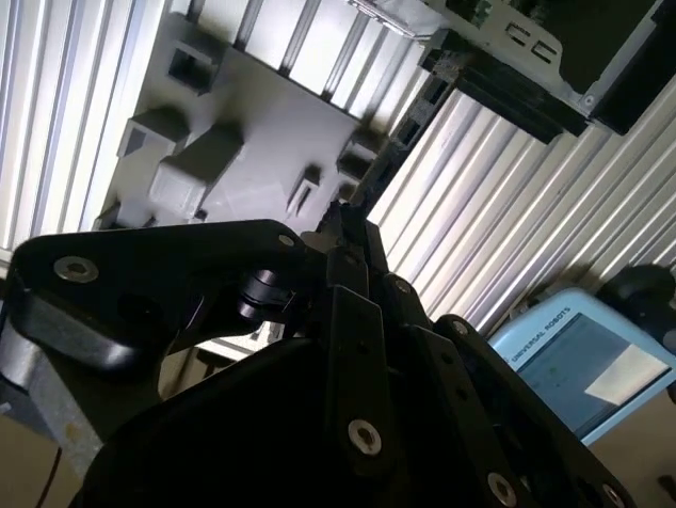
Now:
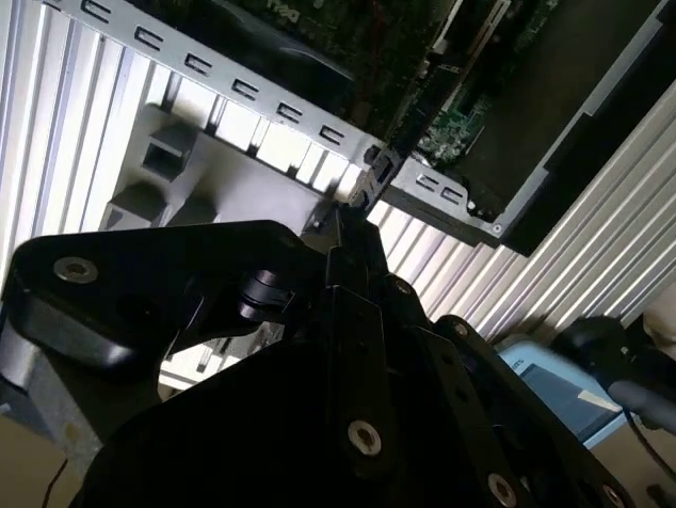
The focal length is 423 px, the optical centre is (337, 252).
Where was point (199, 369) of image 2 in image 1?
hidden
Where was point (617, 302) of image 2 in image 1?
[668, 249]
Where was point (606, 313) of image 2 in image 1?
[655, 261]
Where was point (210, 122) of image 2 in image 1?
[240, 35]
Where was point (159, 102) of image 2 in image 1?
[185, 11]
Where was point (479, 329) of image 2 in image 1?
[519, 278]
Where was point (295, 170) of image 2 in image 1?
[330, 94]
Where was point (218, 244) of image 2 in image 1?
on the gripper
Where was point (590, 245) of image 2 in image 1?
[643, 183]
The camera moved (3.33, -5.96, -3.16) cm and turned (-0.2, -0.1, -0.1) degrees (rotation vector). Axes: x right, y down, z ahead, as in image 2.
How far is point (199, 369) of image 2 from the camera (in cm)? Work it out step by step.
Same point in image 1: hidden, so can't triangulate
Estimated depth ≈ 49.3 cm
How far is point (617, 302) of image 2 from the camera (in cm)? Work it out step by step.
Same point in image 1: (668, 249)
Lens distortion: small
With the camera's turn undone = (668, 249) rotated by (0.2, 0.1, 0.1) degrees = (669, 248)
Parallax in y = 248 - 302 = -54 px
Pixels from centre = 248 - 252 = -4 px
Depth = (focal length · move down - pixels from centre · move ahead) / parallax = (423 · (-5.96) - (-4) · (-3.16)) / (-54) = (-2521.08 - 12.64) / (-54) = -2533.72 / (-54) = 46.9 cm
